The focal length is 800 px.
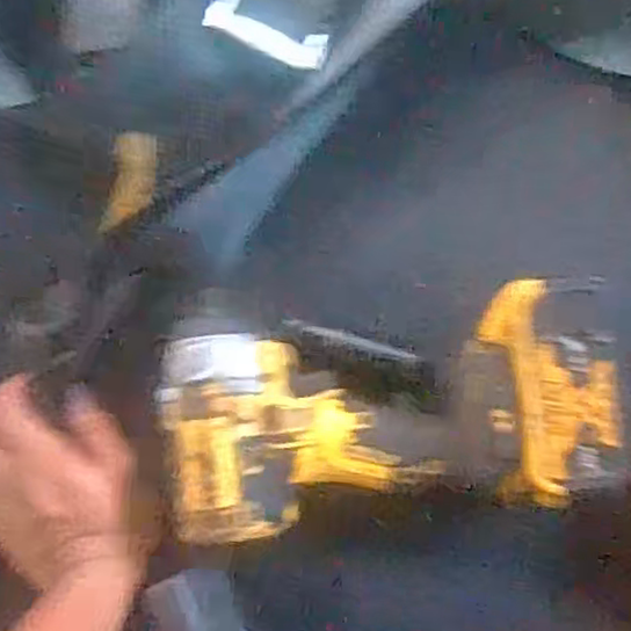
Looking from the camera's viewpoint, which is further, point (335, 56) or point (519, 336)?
point (335, 56)

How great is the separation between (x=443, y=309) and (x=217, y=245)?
13.4 cm

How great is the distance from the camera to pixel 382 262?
468 millimetres

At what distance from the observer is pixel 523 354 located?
1.232 feet

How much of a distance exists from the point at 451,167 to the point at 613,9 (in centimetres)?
12.0

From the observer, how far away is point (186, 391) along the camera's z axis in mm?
428

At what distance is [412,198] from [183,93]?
0.456 ft

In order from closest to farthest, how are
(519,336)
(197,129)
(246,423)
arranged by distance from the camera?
(519,336), (246,423), (197,129)

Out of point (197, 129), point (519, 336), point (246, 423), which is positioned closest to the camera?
point (519, 336)

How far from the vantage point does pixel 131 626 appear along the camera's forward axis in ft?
1.430

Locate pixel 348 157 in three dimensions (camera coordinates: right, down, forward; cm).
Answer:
(2.0, -8.7, 46.2)

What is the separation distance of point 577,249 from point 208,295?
0.699 feet

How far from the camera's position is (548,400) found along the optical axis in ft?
1.224

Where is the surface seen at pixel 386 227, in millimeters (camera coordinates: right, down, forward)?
(42, -49, 468)

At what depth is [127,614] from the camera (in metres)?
0.436

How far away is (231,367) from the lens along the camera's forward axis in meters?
0.430

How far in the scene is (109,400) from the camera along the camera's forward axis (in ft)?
1.547

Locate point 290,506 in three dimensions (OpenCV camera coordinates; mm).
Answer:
(-13, 105, 430)

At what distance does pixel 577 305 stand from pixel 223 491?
0.742 feet

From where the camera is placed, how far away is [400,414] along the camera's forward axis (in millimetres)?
447

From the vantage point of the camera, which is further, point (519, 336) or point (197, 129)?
point (197, 129)
